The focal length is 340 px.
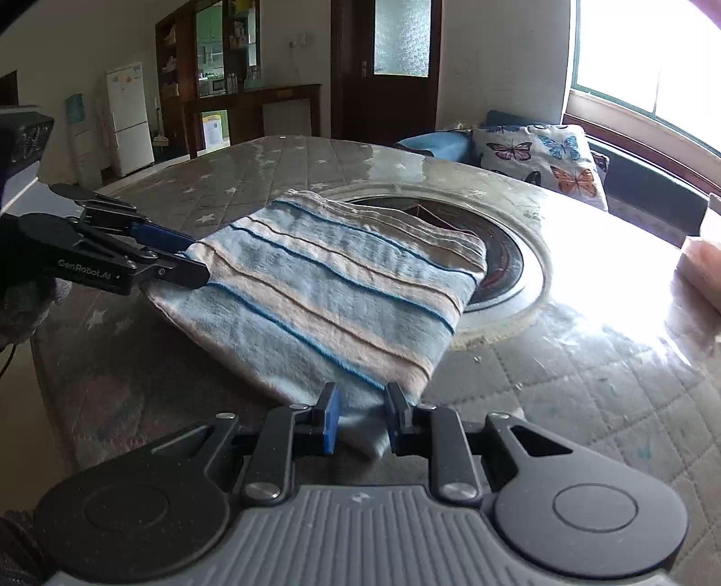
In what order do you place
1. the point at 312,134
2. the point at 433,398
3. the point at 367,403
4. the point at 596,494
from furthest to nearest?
1. the point at 312,134
2. the point at 433,398
3. the point at 367,403
4. the point at 596,494

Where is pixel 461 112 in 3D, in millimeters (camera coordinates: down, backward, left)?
(-1207, -1714, -611)

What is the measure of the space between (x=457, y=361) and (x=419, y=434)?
0.12 metres

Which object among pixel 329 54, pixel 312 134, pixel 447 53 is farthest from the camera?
pixel 312 134

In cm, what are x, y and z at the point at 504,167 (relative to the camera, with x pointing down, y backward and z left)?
(-64.0, -128.9, -63.4)

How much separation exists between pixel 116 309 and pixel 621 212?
77.26 inches

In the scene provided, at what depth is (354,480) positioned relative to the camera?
0.15 metres

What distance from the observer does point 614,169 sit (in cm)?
122.9

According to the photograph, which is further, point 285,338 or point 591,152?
point 591,152

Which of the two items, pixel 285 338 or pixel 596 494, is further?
pixel 285 338

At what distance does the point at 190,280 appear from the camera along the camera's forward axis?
0.21 meters

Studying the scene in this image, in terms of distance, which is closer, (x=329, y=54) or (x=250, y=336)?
(x=250, y=336)

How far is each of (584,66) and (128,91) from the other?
4.50 m

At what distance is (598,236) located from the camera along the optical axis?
36.9cm

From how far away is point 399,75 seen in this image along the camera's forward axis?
1.93 meters

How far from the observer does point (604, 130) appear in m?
1.42

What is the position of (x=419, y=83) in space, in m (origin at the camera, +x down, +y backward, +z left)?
(-1.547, -1.865, -0.402)

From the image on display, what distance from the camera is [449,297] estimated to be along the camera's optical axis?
0.743 ft

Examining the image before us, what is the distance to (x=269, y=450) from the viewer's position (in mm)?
73

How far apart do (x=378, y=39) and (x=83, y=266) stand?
2.74m

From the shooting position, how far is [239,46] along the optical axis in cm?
240.5

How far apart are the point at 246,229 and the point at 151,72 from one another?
4.91 metres

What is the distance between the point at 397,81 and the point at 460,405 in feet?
8.08
